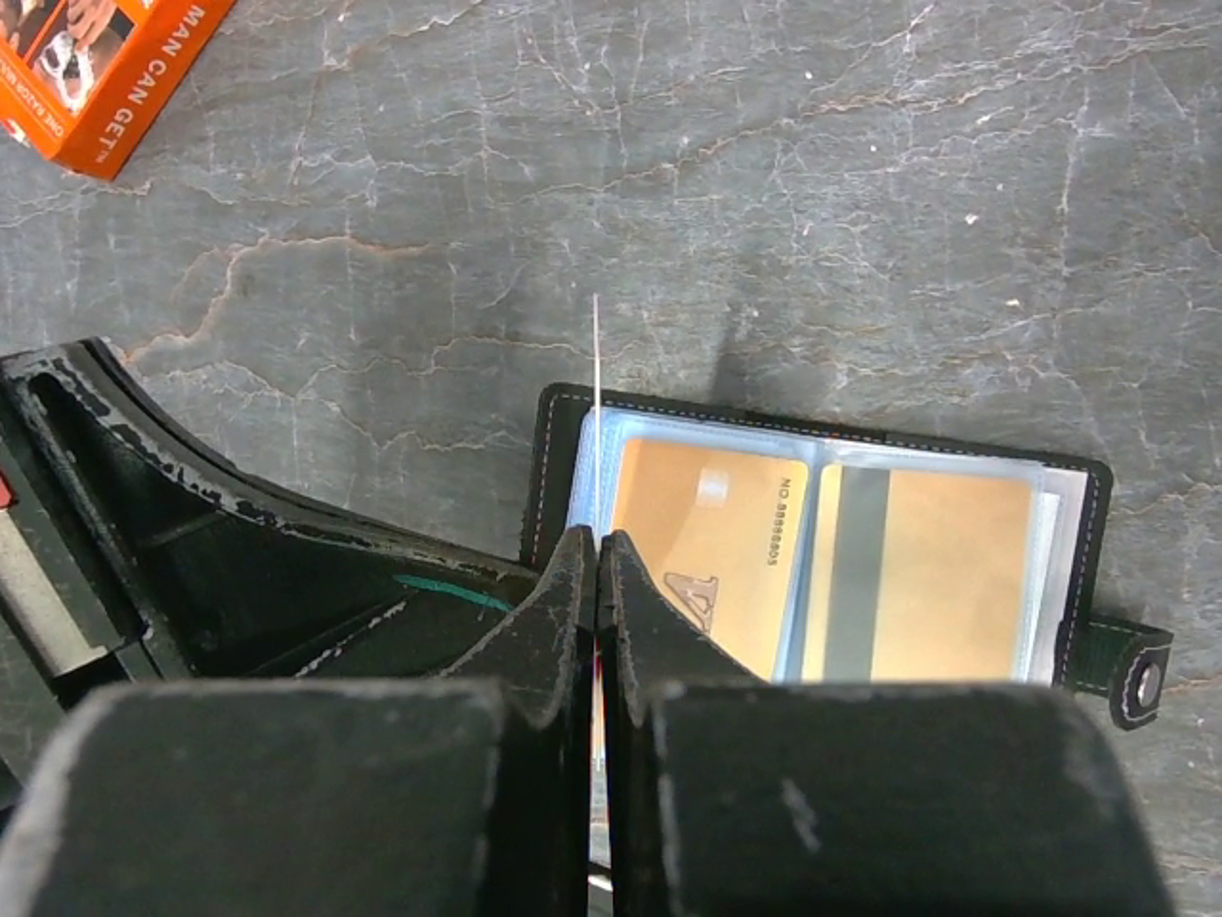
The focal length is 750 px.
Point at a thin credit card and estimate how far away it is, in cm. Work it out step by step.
Pixel: (919, 554)
Edge pixels: (812, 570), (1023, 588)
Size in the image = sqrt((1023 - 812)^2 + (588 - 570)^2) = 212 px
Physical size ≈ 5.6 cm
Depth = focal length * physical size / size in the image = 750 * 5.6 / 212 = 19.8 cm
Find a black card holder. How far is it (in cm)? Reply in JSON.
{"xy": [1110, 658], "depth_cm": 19.0}
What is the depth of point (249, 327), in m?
0.273
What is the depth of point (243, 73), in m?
0.272
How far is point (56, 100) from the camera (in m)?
0.265
